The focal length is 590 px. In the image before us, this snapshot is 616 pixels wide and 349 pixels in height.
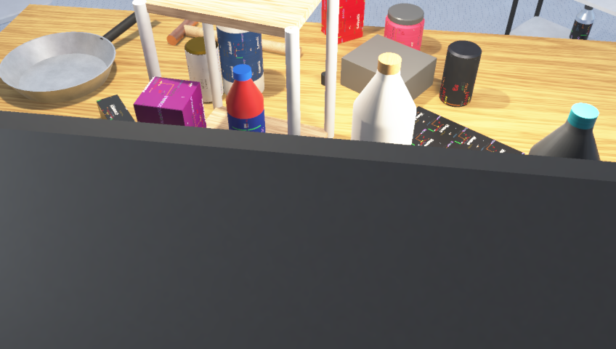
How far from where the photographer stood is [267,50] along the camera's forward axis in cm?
136.1

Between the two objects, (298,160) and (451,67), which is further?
(451,67)

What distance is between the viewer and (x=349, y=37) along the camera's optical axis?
140.2 cm

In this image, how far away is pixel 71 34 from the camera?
1.350 metres

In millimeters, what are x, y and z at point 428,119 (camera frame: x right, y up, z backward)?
(237, 108, -1159)

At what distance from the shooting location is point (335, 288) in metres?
0.496

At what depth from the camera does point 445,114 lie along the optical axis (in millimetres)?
1193

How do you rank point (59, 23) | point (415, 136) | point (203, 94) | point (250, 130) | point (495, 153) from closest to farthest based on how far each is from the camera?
point (495, 153) → point (250, 130) → point (415, 136) → point (203, 94) → point (59, 23)

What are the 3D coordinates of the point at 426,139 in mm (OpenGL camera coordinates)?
(224, 67, -1114)

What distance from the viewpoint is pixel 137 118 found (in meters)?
0.865

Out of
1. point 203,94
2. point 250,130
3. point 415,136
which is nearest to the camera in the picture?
point 250,130

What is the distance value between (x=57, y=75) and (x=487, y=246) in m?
1.127

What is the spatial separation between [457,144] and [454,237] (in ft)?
2.290

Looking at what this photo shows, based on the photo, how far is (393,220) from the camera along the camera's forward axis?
431mm

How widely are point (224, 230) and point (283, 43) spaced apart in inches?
37.37

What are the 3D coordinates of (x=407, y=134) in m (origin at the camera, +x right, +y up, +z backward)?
(0.137, 0.055, -0.812)

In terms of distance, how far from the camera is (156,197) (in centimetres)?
44.8

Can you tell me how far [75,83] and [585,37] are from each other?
1.798 metres

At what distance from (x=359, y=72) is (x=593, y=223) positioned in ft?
2.785

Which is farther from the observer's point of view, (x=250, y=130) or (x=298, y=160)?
(x=250, y=130)

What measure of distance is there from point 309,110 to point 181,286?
0.728 meters

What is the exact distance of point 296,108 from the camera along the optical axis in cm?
87.5

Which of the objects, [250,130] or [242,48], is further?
[242,48]
